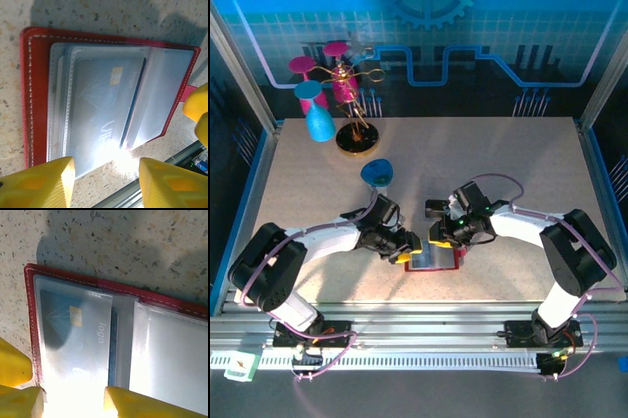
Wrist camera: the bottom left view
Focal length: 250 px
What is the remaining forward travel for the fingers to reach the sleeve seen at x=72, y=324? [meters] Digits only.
0.048
